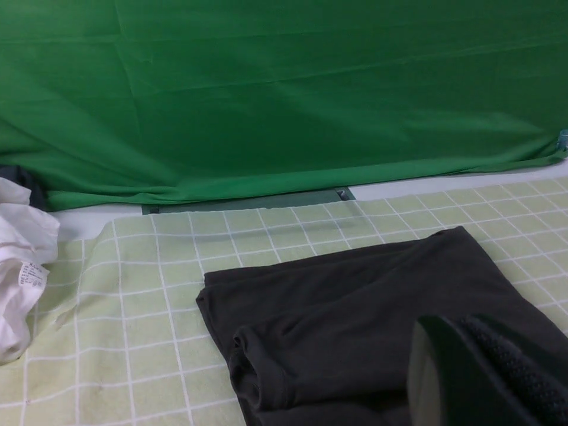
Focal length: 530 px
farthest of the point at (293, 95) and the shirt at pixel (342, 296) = The point at (293, 95)
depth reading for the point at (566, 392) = 89 mm
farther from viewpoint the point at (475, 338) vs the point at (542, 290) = The point at (542, 290)
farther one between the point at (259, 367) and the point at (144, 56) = The point at (144, 56)
